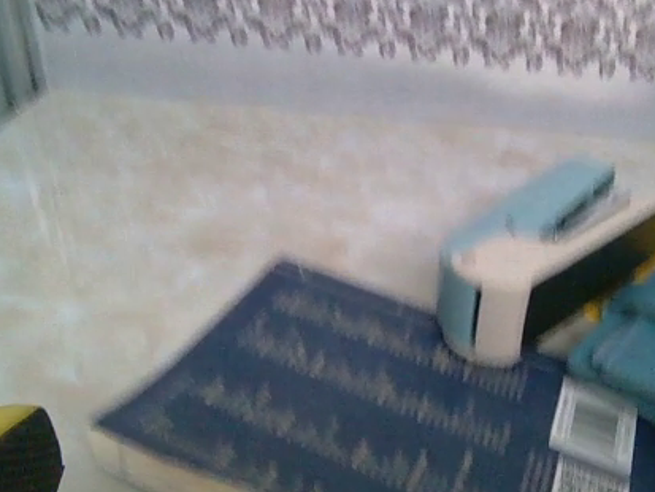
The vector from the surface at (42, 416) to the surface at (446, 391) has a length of 18.2 centimetres.
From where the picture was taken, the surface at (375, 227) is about 35.9 centimetres away.
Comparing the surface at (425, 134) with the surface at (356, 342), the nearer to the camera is the surface at (356, 342).
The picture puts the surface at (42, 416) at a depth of 9.2 centimetres.
